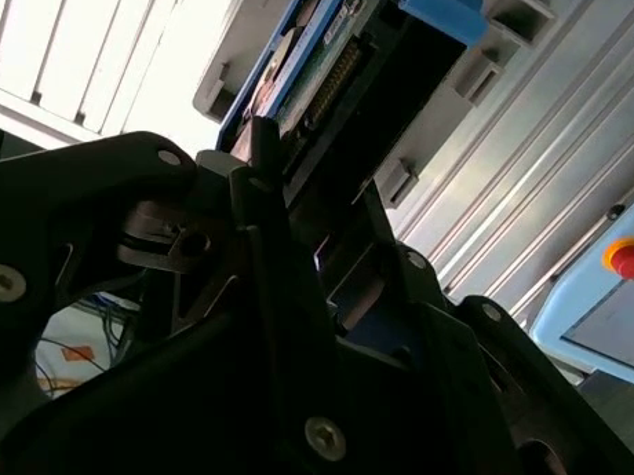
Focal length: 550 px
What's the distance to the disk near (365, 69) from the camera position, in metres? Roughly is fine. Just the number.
0.13

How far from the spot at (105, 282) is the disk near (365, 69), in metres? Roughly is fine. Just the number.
0.08

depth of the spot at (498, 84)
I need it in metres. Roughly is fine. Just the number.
0.46

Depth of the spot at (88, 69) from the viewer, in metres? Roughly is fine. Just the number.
0.43

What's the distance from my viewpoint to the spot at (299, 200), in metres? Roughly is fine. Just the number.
0.15

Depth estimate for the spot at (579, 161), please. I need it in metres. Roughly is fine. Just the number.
0.51

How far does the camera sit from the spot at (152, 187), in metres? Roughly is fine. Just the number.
0.10

